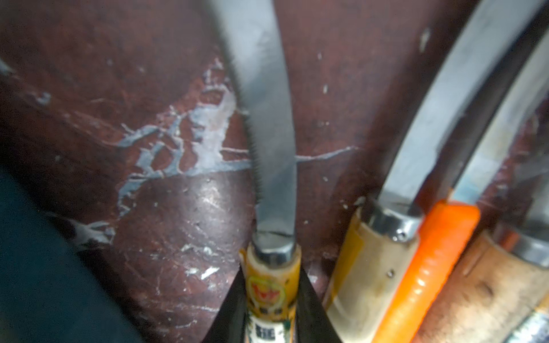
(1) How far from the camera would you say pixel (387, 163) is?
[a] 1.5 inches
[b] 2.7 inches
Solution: [b]
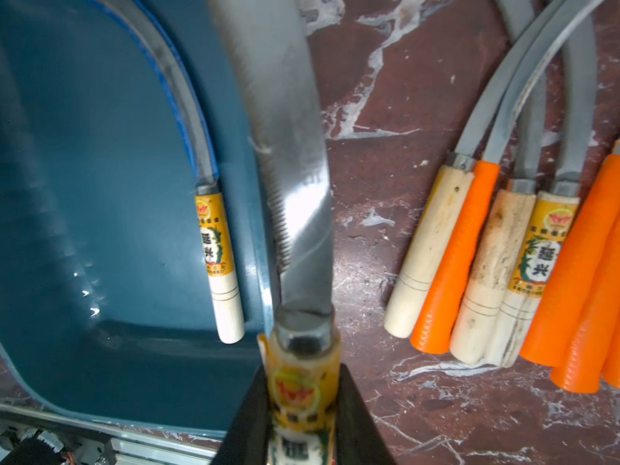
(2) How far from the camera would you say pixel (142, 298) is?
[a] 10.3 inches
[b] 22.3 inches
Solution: [a]
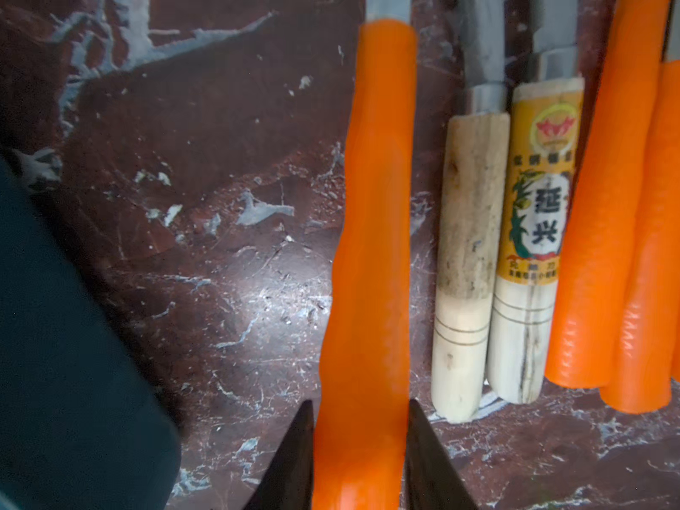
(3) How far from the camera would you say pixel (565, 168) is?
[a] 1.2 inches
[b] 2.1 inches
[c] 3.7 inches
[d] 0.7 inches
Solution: [c]
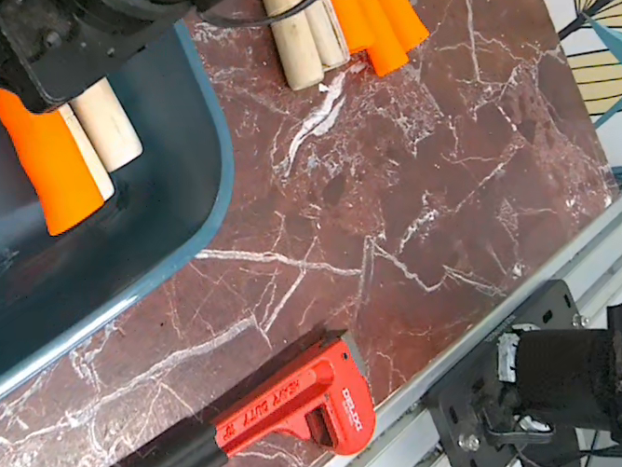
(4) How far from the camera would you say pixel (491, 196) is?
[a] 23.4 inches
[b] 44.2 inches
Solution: [a]
